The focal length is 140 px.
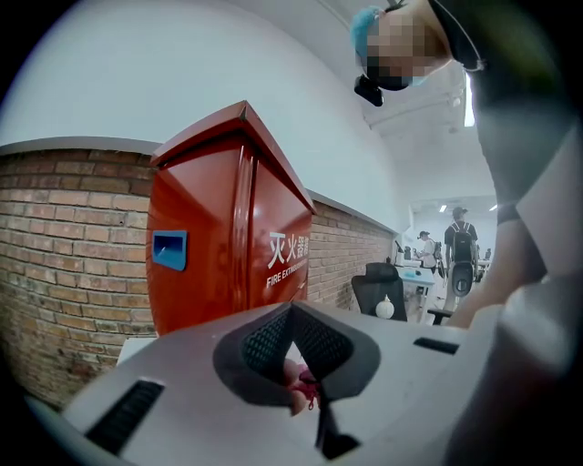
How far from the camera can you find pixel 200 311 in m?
0.102

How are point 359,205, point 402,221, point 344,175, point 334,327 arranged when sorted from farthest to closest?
point 402,221, point 359,205, point 344,175, point 334,327

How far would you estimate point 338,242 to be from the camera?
3.592ft

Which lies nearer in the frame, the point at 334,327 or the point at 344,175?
the point at 334,327

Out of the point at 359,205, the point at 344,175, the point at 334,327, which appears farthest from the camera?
the point at 359,205

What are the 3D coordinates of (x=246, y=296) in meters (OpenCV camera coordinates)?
(-0.038, 0.055, 0.111)

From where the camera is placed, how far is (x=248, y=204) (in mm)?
113

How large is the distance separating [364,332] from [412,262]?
12.247 ft

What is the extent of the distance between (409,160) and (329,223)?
112.56 inches

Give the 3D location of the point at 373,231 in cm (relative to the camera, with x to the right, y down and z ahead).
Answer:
(110.4, -2.7, 165.3)

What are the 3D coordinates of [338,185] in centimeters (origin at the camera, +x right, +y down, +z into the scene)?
(31.1, -31.4, 83.3)

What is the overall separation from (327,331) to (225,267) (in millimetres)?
82

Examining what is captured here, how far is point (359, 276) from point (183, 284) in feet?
4.296

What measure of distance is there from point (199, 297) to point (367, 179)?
57.67 inches

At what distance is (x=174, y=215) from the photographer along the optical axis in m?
0.117

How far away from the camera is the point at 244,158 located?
10.2 centimetres

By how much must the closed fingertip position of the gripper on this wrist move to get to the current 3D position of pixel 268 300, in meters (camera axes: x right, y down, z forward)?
(-0.033, 0.025, 0.039)

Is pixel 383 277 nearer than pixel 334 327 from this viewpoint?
No

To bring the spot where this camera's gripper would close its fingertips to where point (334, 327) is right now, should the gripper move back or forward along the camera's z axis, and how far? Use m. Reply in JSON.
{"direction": "back", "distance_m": 0.043}

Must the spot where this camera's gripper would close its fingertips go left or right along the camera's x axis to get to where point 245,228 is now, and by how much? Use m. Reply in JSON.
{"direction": "left", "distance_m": 0.045}

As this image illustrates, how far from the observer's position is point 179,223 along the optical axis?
0.112m

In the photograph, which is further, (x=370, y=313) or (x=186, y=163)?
(x=370, y=313)

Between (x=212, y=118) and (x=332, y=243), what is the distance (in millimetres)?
1045

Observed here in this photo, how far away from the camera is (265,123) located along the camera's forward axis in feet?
1.629

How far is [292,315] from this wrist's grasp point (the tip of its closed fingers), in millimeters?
16

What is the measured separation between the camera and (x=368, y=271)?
1084 millimetres

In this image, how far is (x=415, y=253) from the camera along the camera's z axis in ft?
9.393
